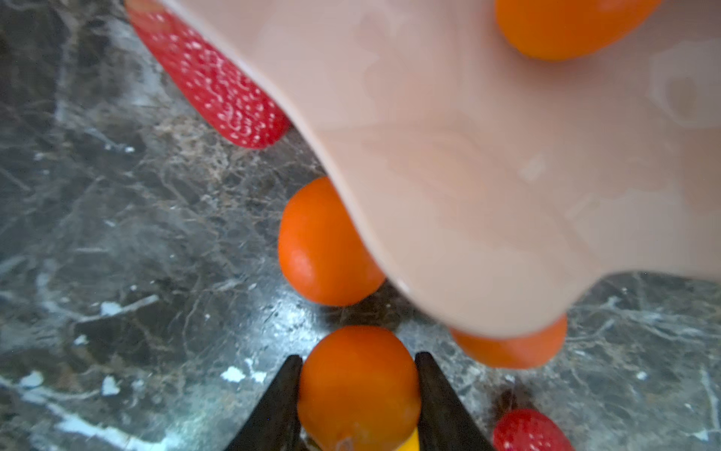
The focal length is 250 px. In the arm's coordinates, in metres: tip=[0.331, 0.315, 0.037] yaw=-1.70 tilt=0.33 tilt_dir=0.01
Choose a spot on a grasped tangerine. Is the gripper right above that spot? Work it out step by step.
Grasped tangerine: pixel (359, 390)
Where the gripper would land: (357, 366)
Error right in the picture ~ 0.002 m
Error up in the picture ~ 0.009 m, ignoring height (the point only appears below the landing spot because of the viewpoint)
Picture right, in the arm's axes = (cos(yaw), sin(yaw)) = (cos(-1.70), sin(-1.70)) = (-0.129, -0.992)
Picture up, in the arm's axes = (-sin(yaw), cos(yaw)) = (0.992, -0.129)
Move = error right * picture right + error up * picture up = 0.002 * (-0.129, -0.992) + 0.009 * (0.992, -0.129) = (0.009, -0.003) m
Target = tip + move = (0.331, 0.315) + (0.009, -0.003) = (0.340, 0.312) m
Length of the move = sqrt(0.009**2 + (-0.003)**2) = 0.009 m
Lined up (within 0.02 m)? 0.009 < 0.02, so yes
